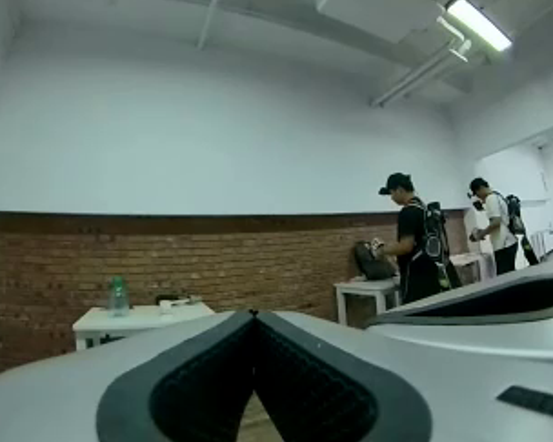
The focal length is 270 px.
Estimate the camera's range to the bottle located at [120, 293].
roughly 150.1cm
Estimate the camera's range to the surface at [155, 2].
roughly 173.9cm
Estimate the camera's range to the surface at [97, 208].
roughly 171.4cm
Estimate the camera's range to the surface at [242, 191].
roughly 223.8cm
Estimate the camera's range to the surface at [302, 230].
roughly 258.6cm
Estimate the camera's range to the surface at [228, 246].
roughly 224.9cm
